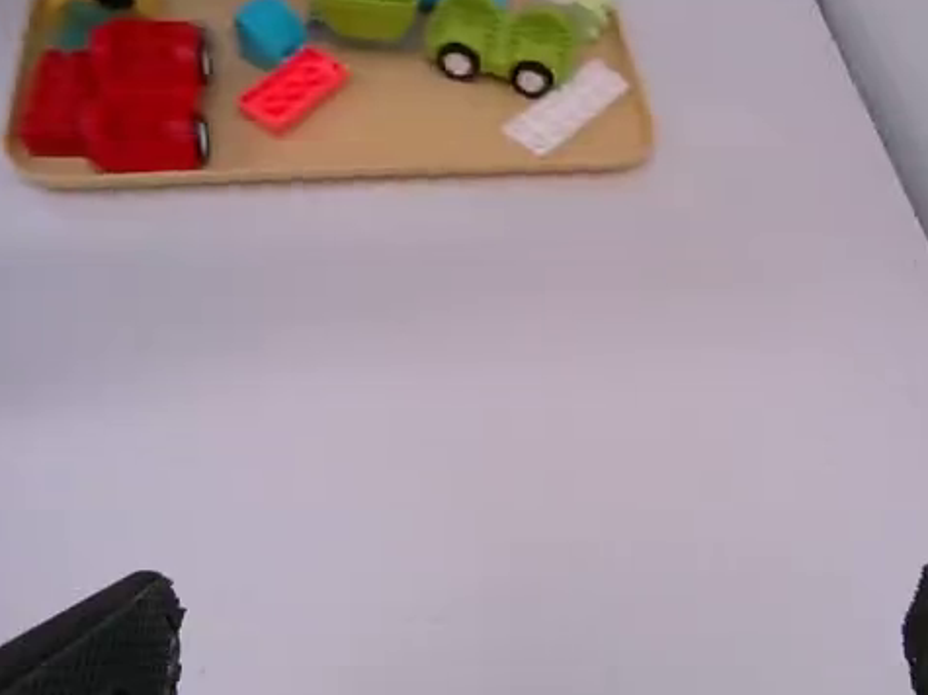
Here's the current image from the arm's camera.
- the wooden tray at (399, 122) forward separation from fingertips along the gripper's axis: 41.5 cm.
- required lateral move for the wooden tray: Left.
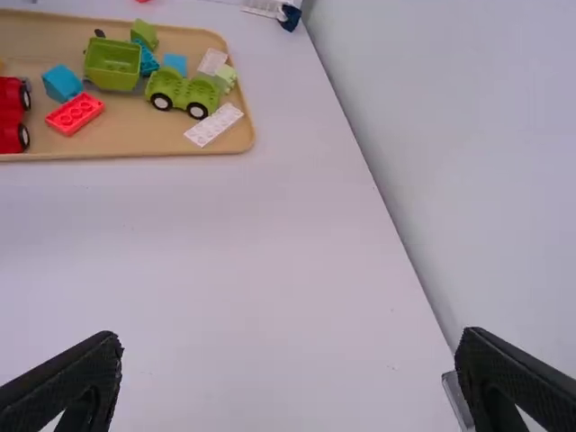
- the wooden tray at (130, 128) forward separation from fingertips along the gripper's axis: 39.1 cm.
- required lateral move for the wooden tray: Left.
